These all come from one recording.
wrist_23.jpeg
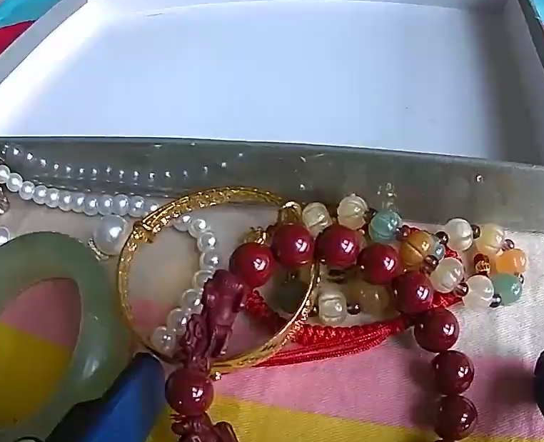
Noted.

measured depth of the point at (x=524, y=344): 10.6 cm
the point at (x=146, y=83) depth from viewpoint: 21.2 cm
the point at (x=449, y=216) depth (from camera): 13.2 cm
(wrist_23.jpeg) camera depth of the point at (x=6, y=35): 33.3 cm
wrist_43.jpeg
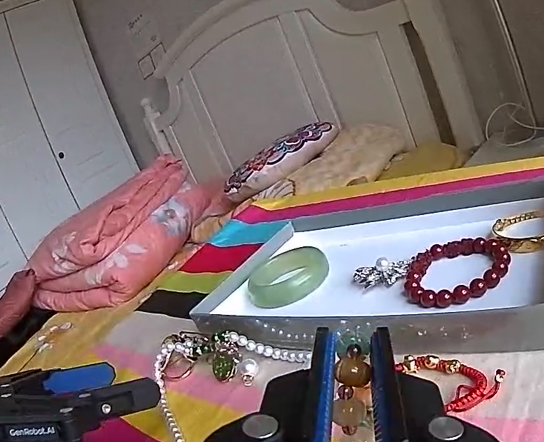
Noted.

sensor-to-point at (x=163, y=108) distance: 209.4 cm
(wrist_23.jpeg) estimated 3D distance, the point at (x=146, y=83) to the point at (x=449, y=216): 16.1 cm
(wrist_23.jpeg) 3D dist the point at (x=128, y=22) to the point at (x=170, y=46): 6.4 cm
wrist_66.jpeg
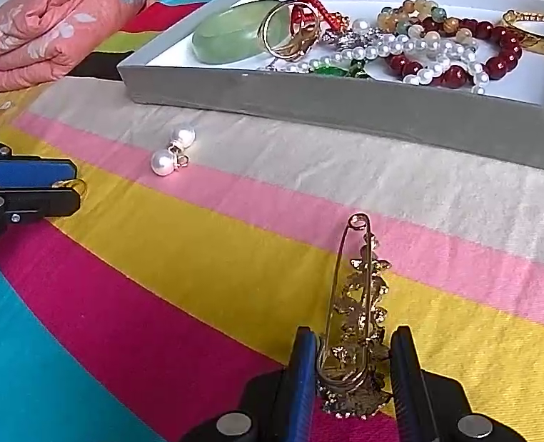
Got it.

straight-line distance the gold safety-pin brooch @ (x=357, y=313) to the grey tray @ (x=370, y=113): 9.8 cm
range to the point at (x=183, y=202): 21.0 cm
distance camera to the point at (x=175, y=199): 21.4 cm
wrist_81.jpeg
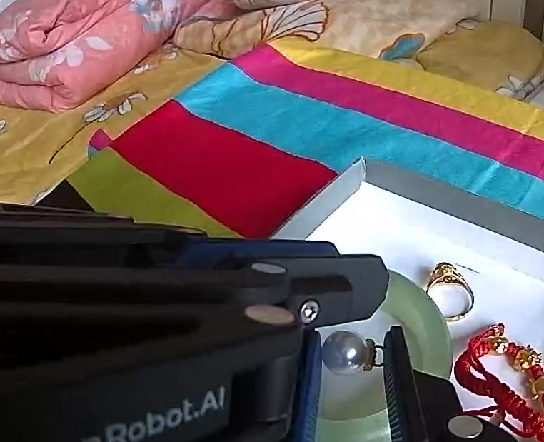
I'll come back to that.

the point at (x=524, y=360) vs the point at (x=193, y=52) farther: The point at (x=193, y=52)
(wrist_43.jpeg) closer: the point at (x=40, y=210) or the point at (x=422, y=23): The point at (x=422, y=23)
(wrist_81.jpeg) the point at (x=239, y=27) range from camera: 84.8 cm
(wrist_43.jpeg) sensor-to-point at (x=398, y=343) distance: 24.8 cm
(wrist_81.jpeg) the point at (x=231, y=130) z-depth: 31.1 cm
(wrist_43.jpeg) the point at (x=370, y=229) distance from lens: 42.5 cm
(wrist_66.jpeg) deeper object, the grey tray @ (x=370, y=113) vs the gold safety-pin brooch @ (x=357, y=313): The grey tray
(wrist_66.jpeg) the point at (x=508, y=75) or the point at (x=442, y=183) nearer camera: The point at (x=442, y=183)
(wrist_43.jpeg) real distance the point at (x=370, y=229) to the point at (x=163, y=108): 187.6 cm
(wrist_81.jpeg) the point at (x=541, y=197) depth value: 20.6 cm
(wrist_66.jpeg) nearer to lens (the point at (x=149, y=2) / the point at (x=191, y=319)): The point at (x=191, y=319)
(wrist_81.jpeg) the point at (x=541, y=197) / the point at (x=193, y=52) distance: 89.3 cm
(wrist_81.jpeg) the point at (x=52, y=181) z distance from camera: 66.6 cm
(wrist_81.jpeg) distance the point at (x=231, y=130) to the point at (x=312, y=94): 7.2 cm
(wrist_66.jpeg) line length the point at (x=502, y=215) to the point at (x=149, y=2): 123.6 cm
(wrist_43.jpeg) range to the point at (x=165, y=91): 201.9 cm
